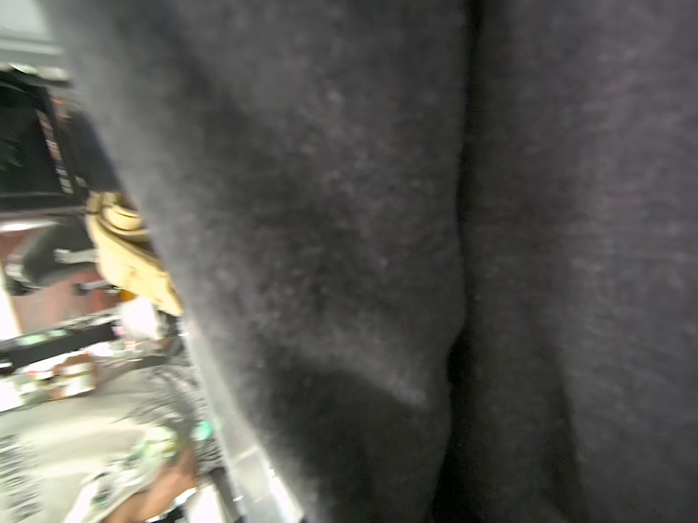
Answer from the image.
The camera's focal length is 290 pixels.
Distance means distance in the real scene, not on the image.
Between point (70, 140) and point (292, 496), the distance is 27.2cm.
The depth at point (445, 499) is 6.6cm.
The Euclidean distance from point (427, 471) to point (276, 500) measures 51.0cm.
